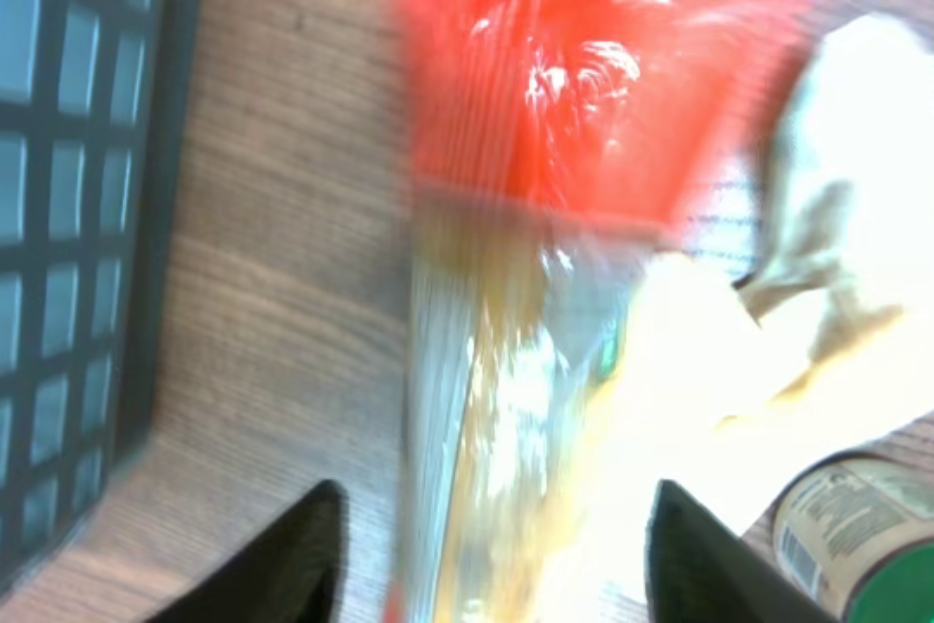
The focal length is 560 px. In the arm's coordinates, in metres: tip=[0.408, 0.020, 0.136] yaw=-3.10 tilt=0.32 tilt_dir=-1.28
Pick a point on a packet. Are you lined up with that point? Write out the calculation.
Packet: at (523, 348)
Spot straight below the gripper: (513, 351)
Gap right in the picture ≈ 0.004 m
Gap up in the picture ≈ 0.002 m
Picture right, in the arm's axes = (cos(yaw), sin(yaw)) = (cos(-3.10), sin(-3.10)) = (-0.999, -0.042)
Picture up, in the arm's axes = (-sin(yaw), cos(yaw)) = (0.042, -0.999)
Move = gap right × picture right + gap up × picture up = 0.004 × (-0.999, -0.042) + 0.002 × (0.042, -0.999) = (-0.004, -0.002) m
Goal = tip + move = (0.408, 0.020) + (-0.004, -0.002) = (0.404, 0.018) m
Length of the move = √((-0.004)² + (-0.002)²) = 0.004 m
Lined up (within 0.02 m)? 0.004 < 0.02, so yes
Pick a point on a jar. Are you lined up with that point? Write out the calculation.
Jar: at (886, 537)
Spot straight below the gripper: (513, 351)
Gap right in the picture ≈ 0.124 m
Gap up in the picture ≈ -0.049 m
Picture right, in the arm's axes = (cos(yaw), sin(yaw)) = (cos(-3.10), sin(-3.10)) = (-0.999, -0.042)
Picture up, in the arm's axes = (-sin(yaw), cos(yaw)) = (0.042, -0.999)
Move = gap right × picture right + gap up × picture up = 0.124 × (-0.999, -0.042) + (-0.049) × (0.042, -0.999) = (-0.126, 0.044) m
Goal = tip + move = (0.408, 0.020) + (-0.126, 0.044) = (0.282, 0.064) m
Length of the move = √((-0.126)² + 0.044²) = 0.133 m
Lined up (within 0.02 m)? 0.133 ≥ 0.02, so no
